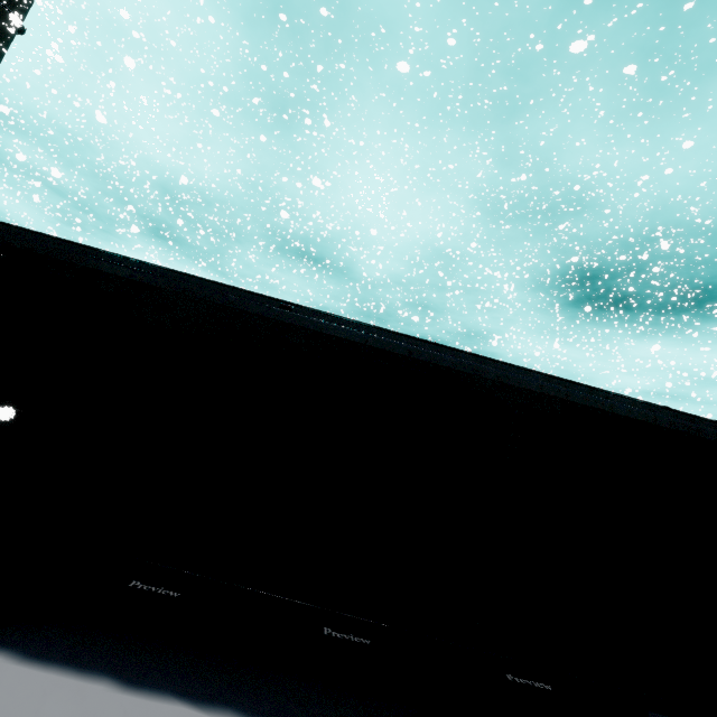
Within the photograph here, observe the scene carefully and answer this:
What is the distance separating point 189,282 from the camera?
384 cm

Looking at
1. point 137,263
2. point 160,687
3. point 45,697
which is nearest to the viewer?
point 45,697

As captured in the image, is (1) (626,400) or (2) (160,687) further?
(1) (626,400)

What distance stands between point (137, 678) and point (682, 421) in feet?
19.3

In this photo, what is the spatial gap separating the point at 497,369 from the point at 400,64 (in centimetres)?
358

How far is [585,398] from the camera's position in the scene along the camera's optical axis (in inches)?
151

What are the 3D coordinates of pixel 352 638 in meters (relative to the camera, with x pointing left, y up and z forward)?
(0.08, -3.69, 4.73)

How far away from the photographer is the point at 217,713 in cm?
306

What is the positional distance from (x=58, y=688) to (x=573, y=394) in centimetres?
530

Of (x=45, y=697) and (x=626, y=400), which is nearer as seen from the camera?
(x=45, y=697)

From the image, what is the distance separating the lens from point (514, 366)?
3896 millimetres

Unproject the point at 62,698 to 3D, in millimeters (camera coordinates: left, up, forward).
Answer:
(2317, -2658, 2803)

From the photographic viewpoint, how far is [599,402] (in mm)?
3836

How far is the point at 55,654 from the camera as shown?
10.4 ft

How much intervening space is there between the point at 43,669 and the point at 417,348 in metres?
4.32

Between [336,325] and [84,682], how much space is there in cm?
377

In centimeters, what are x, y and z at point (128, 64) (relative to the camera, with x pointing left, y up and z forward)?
(349, 445, 543)

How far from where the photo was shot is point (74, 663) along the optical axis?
10.3ft

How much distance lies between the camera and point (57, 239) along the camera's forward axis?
3.83 m

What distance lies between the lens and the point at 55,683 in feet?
9.55

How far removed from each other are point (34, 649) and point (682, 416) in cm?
675

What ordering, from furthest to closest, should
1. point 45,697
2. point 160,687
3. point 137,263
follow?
point 137,263 > point 160,687 > point 45,697

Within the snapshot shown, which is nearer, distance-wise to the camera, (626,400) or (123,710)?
(123,710)
